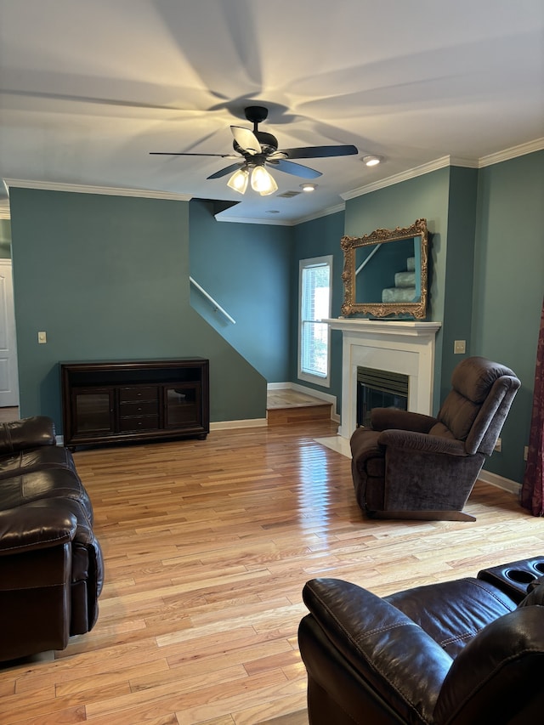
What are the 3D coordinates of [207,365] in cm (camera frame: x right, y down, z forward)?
(-70, 4, 564)

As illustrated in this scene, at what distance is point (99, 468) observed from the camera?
472cm

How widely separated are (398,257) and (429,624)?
3738mm

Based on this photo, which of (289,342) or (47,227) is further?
(289,342)

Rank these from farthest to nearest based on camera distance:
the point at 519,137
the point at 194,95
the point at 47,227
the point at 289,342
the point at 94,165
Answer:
the point at 289,342, the point at 47,227, the point at 94,165, the point at 519,137, the point at 194,95

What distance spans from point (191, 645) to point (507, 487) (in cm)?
299

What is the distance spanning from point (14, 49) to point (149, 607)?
9.07 feet

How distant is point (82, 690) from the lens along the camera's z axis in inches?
78.2

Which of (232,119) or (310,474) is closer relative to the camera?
(232,119)

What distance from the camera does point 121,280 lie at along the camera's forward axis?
223 inches

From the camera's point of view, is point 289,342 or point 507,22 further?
point 289,342

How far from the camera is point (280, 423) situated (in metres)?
6.51

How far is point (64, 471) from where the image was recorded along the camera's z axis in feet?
9.45

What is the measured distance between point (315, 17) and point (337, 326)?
374 centimetres

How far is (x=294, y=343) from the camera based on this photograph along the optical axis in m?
7.86

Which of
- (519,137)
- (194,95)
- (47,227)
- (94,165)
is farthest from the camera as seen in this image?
(47,227)

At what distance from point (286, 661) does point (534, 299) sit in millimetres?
3127

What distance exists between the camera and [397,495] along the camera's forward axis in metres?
3.57

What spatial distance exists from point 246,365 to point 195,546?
330cm

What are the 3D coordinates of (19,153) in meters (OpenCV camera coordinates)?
(-2.04, -1.69, 4.20)

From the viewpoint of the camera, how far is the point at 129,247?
18.6 ft

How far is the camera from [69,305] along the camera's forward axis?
18.0ft

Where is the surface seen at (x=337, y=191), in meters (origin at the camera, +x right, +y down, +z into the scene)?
(0.71, -1.85, 5.63)
